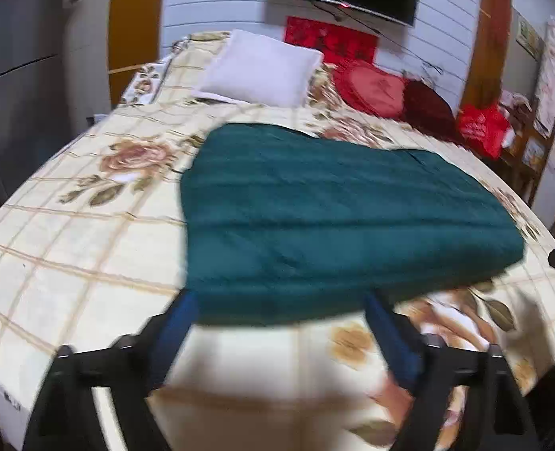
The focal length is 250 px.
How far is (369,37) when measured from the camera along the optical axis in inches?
34.96

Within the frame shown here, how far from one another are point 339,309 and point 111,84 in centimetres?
146.8

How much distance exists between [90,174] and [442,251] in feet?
1.689

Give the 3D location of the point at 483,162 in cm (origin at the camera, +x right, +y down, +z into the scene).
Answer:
(110.9, -34.1, 93.7)

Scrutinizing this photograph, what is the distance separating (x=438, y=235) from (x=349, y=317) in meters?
0.108

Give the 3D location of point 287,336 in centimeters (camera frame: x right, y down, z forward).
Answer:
(0.8, 9.1, 18.7)

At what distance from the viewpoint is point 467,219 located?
20.5 cm

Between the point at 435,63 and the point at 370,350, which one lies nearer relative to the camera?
the point at 370,350

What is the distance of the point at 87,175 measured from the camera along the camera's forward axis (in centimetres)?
33.3

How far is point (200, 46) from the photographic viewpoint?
0.754 metres

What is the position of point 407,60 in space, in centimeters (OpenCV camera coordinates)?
(69.3, -88.3, 94.8)

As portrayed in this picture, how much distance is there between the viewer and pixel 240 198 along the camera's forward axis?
18.8cm

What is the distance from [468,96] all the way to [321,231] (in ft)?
5.339

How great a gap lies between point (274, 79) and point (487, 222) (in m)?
0.761

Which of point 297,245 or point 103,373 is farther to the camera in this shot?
point 297,245

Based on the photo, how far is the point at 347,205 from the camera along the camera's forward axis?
0.633 ft

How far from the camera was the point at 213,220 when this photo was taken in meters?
0.171

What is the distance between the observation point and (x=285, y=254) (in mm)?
161

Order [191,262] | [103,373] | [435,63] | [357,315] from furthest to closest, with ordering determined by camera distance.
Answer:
1. [435,63]
2. [357,315]
3. [191,262]
4. [103,373]

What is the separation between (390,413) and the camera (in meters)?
0.135

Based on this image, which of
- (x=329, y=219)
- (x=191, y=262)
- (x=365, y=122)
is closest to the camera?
(x=191, y=262)

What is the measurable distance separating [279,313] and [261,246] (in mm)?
53

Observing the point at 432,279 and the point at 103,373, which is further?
the point at 432,279
